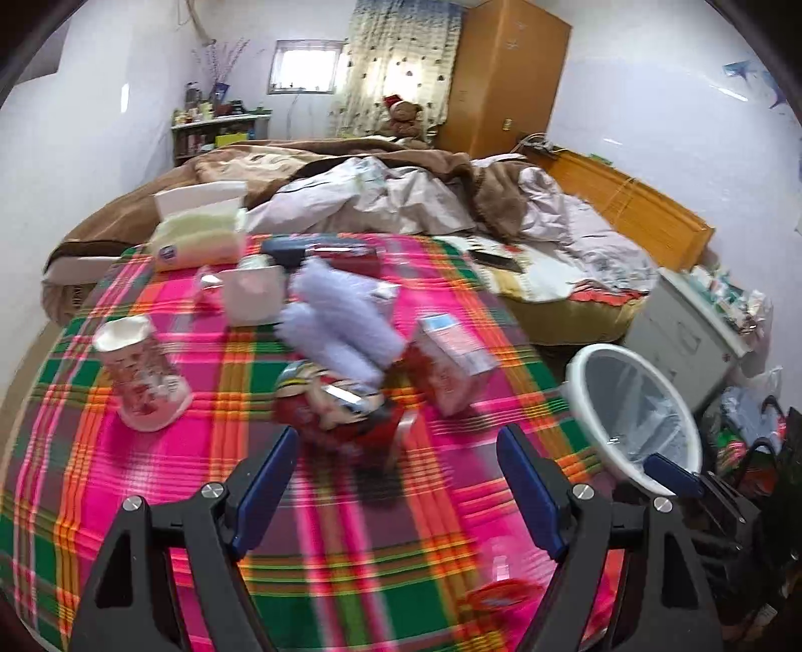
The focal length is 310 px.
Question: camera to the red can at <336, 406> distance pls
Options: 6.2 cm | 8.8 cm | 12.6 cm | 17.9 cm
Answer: 17.9 cm

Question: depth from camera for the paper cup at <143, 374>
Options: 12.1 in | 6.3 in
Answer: 6.3 in

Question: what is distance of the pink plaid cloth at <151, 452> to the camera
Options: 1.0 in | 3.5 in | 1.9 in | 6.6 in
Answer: 6.6 in

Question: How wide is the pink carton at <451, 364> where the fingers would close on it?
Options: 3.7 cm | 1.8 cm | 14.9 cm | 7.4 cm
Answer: 7.4 cm

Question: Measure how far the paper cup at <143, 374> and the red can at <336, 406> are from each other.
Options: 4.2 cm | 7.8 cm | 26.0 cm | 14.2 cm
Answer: 14.2 cm

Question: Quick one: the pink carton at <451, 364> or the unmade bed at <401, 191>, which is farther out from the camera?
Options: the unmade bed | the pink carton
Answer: the unmade bed

